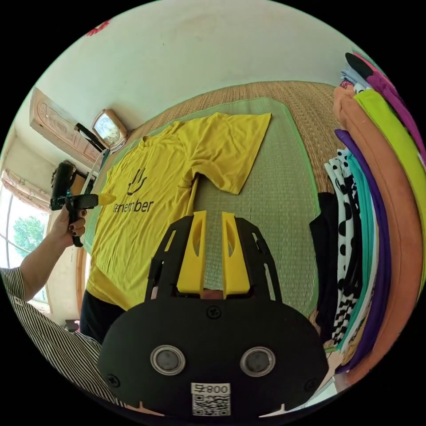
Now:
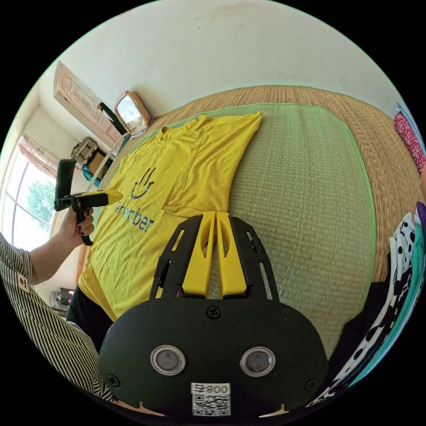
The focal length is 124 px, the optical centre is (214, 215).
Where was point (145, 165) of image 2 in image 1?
[135, 169]
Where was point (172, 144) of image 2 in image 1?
[155, 147]
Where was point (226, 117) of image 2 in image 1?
[195, 120]
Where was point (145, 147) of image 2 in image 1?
[129, 155]
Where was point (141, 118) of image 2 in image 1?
[119, 132]
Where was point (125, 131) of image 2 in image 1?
[103, 148]
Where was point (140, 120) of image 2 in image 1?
[118, 135]
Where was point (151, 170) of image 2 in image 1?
[141, 170]
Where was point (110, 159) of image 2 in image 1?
[91, 180]
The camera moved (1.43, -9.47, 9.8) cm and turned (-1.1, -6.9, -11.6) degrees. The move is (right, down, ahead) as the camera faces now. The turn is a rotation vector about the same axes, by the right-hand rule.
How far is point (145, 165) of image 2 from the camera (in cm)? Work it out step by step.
In image 1: (135, 169)
Lens distortion: too large to triangulate
Estimated depth ≈ 42.6 cm
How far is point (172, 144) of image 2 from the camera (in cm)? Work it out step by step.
In image 1: (155, 147)
Lens distortion: too large to triangulate
Estimated depth ≈ 39.0 cm
